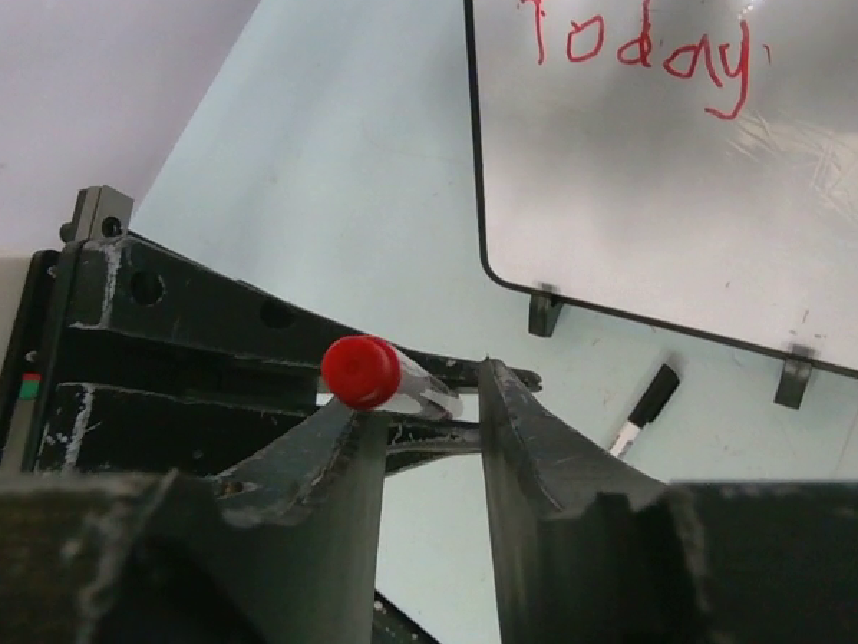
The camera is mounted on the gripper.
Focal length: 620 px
If the image were flipped vertically, which would be further left, the word seen at column 632, row 55 or the red marker seen at column 375, row 377? The red marker
Reading this photo right to left, which comes first, the word seen at column 632, row 55 or the red marker seen at column 375, row 377? The word
Of the word seen at column 632, row 55 and the red marker seen at column 375, row 377, is the word seen at column 632, row 55 the one that isn't nearer the camera? Yes
Picture a shutter sliding up over the image from the bottom. Which gets covered first: the red marker seen at column 375, row 377 or the word seen at column 632, row 55? The red marker
A robot must accept the correct claim about distance to the camera. Which does it accept: the word seen at column 632, row 55 is nearer or the red marker seen at column 375, row 377 is nearer? The red marker is nearer
